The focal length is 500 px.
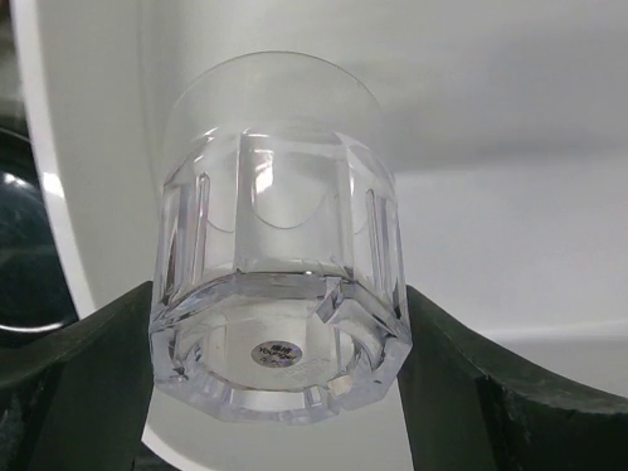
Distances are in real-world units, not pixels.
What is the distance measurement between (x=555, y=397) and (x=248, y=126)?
0.10m

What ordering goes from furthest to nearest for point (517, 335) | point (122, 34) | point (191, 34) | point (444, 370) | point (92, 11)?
point (517, 335) > point (191, 34) > point (122, 34) > point (92, 11) > point (444, 370)

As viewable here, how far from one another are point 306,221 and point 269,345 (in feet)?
0.10

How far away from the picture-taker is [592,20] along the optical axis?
225 millimetres

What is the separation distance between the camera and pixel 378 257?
125mm

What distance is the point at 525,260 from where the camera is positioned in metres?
0.27

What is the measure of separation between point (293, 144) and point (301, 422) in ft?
0.24

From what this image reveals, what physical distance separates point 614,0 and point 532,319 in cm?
16.7

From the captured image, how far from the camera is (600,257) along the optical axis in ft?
0.90

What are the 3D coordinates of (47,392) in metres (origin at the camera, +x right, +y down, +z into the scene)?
(-0.041, 0.024, 0.075)

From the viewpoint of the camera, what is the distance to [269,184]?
0.12 m

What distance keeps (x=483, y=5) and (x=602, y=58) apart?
6.2 cm

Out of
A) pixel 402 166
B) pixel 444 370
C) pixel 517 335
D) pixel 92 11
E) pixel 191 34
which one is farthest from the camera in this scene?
pixel 517 335

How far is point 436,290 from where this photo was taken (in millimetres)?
279

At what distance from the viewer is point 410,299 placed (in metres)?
0.12

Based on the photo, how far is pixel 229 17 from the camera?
8.68 inches

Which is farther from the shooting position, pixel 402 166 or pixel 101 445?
pixel 402 166

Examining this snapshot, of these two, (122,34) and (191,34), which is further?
(191,34)

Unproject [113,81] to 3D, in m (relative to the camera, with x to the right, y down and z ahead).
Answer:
(-0.081, -0.063, 0.196)

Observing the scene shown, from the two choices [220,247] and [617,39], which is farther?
[617,39]

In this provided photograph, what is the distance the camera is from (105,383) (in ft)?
0.32

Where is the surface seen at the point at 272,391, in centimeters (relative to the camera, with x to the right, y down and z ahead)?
(-1.0, 3.8, 12.1)

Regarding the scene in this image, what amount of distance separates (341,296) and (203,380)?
0.129 ft
